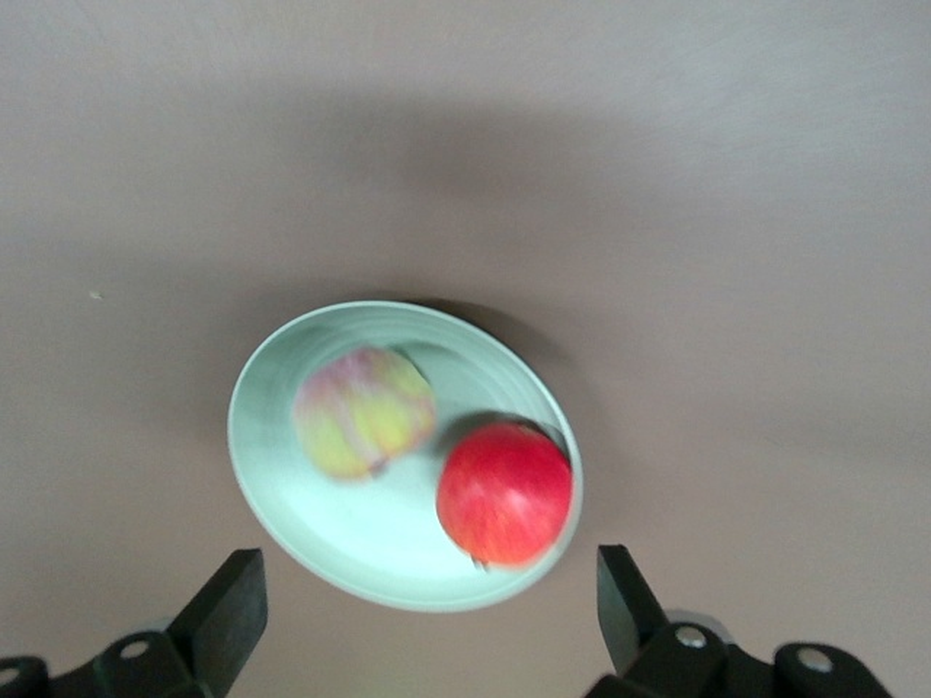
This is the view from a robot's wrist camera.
Question: Find: distance between gripper tips and the green plate at 370,537. I need it in centimetres. Just the number.
Answer: 25.1

Question: Is the closest approach of the TCP's axis to the apple at 505,480 within 2 centimeters?
Answer: no

Question: how much further does the gripper need to advance to be level with the apple at 505,480
I need it in centimetres. Just the number.
Answer: 12.8

